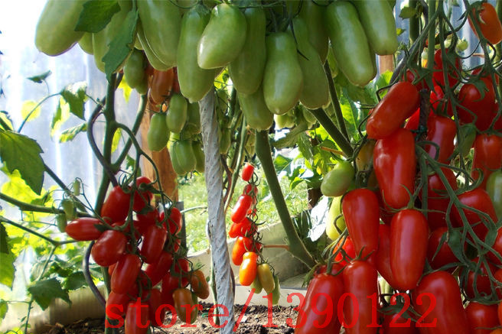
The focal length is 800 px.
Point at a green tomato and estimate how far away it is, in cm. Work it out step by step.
Location: (250, 54)
Edge pixels: (244, 93), (259, 7)
Apparent span = sqrt((259 - 244)**2 + (93 - 7)**2) = 87 px
True span ~ 7.4 cm
Distance from the camera = focal length * true span / apparent span = 800 * 7.4 / 87 = 68.0 cm
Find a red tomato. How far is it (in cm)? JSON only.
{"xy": [442, 314], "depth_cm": 70.1}
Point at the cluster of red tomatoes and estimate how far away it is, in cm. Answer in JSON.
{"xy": [432, 265], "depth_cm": 76.8}
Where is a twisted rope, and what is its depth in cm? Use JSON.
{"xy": [224, 288], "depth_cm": 77.1}
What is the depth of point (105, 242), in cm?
107.5
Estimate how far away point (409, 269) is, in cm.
72.5
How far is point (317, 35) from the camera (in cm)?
72.7
